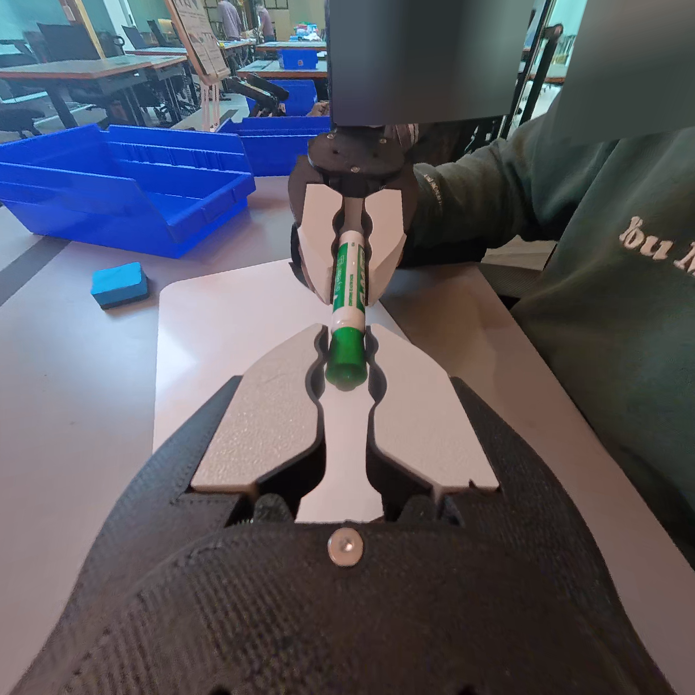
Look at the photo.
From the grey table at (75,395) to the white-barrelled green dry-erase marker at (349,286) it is 25.7 cm.
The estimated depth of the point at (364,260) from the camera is 18.3 cm.
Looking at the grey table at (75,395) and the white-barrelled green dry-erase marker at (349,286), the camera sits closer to the white-barrelled green dry-erase marker.
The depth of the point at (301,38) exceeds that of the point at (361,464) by 390.1 cm.
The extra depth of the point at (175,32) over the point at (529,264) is 297.6 cm.
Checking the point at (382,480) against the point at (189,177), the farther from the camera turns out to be the point at (189,177).
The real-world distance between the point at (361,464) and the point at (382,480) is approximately 14.2 cm.
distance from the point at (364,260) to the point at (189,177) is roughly 49.0 cm
